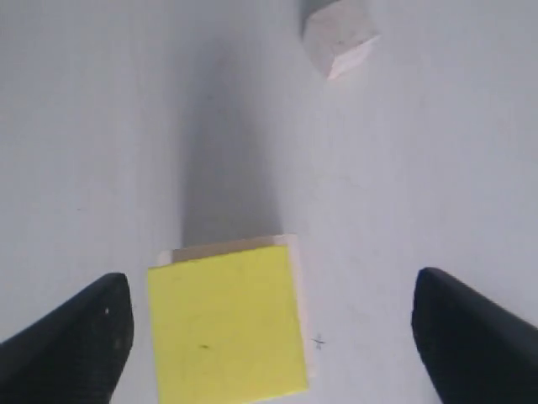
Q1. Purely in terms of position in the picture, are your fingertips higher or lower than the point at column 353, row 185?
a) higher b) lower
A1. b

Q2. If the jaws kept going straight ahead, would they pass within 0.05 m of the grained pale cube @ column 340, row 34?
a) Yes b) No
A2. b

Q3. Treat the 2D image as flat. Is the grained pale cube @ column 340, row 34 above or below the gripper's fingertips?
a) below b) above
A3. b

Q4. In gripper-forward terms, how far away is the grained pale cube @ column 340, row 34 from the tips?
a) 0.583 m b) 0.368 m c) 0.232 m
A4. c

